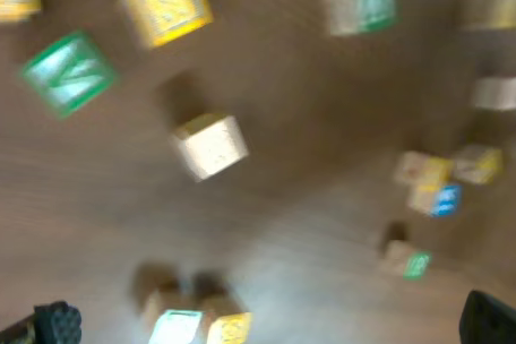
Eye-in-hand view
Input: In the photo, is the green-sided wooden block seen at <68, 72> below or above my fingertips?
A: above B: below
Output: A
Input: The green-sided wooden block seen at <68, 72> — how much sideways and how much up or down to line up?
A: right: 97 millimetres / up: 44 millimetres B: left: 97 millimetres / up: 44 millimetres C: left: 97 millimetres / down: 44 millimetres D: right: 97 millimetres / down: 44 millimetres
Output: B
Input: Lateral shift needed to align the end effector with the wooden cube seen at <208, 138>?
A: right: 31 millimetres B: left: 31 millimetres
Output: B
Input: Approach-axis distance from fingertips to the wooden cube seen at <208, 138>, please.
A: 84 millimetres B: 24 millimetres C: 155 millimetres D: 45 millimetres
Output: C
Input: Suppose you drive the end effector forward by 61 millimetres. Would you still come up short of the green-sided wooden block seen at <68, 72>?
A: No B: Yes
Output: B
